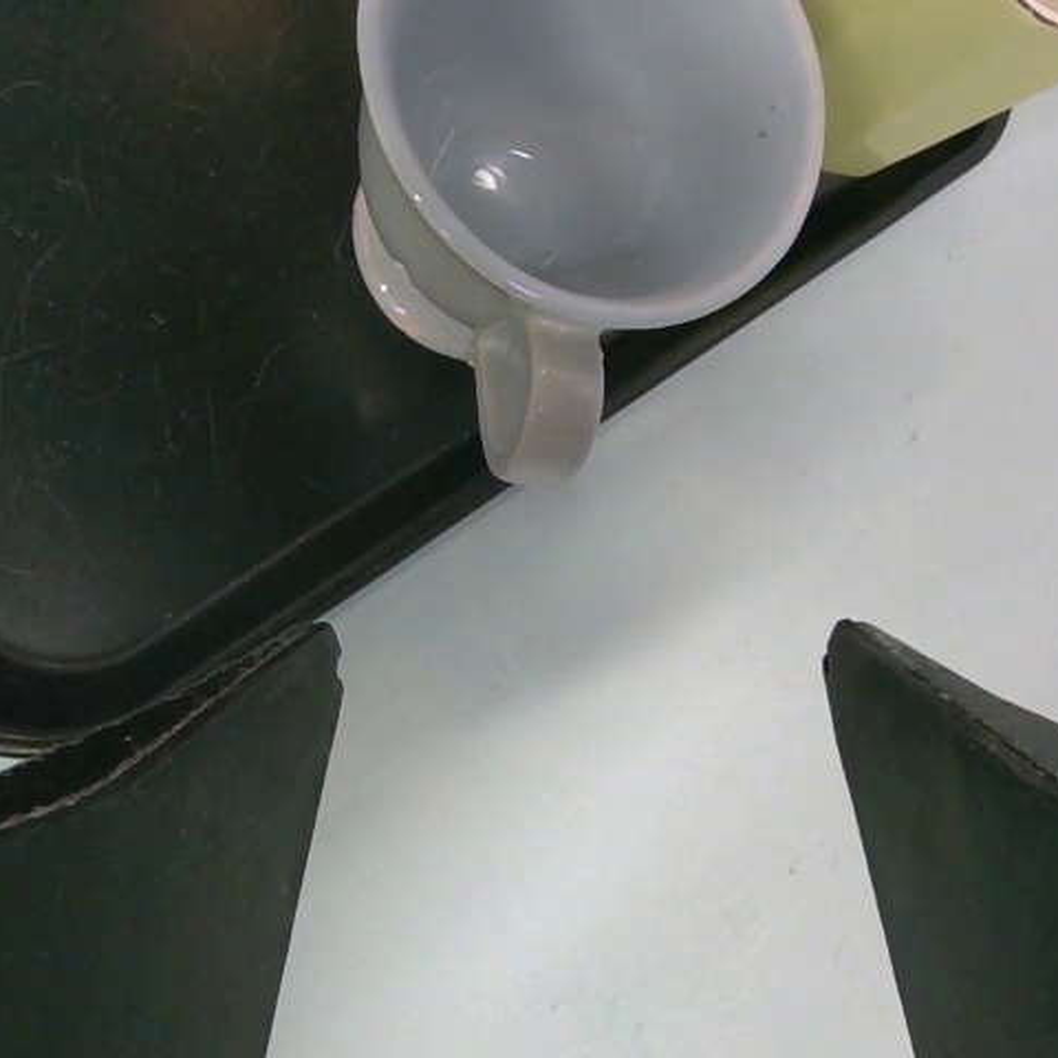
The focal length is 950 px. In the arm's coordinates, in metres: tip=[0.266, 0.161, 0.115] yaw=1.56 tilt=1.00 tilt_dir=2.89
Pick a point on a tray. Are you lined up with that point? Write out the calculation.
Tray: pixel (42, 395)
Where the gripper would land if lowered vertically: (443, 626)
Gap right in the picture ~ -0.094 m
Gap up in the picture ~ 0.052 m
Picture right, in the arm's axes = (cos(yaw), sin(yaw)) = (cos(1.56), sin(1.56)) = (0.011, 1.000)
Picture up, in the arm's axes = (-sin(yaw), cos(yaw)) = (-1.000, 0.011)
Move = gap right * picture right + gap up * picture up = -0.094 * (0.011, 1.000) + 0.052 * (-1.000, 0.011) = (-0.053, -0.093) m
New position = tip + move = (0.266, 0.161) + (-0.053, -0.093) = (0.213, 0.068) m
Length of the move = sqrt((-0.053)**2 + (-0.093)**2) = 0.107 m
Lined up (within 0.02 m)? 0.107 >= 0.02, so no
